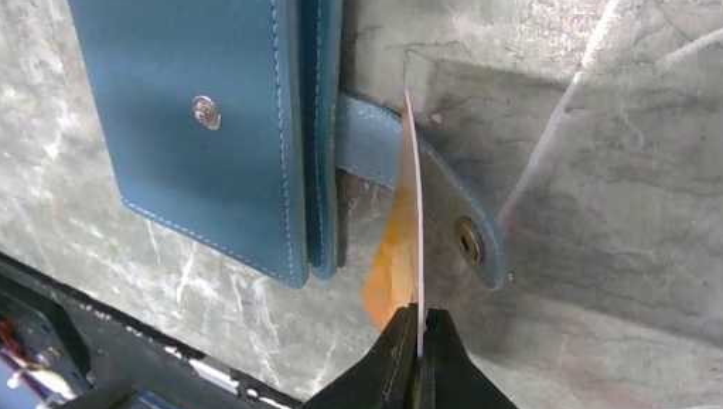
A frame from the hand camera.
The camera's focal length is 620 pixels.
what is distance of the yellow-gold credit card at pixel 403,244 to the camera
15.3 cm

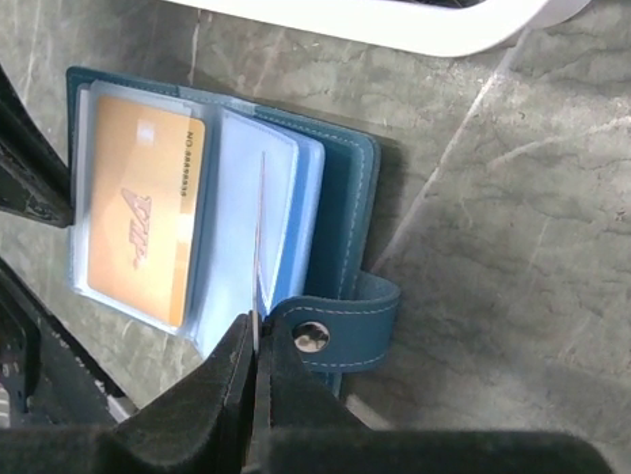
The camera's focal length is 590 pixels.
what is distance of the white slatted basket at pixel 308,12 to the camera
13.3 cm

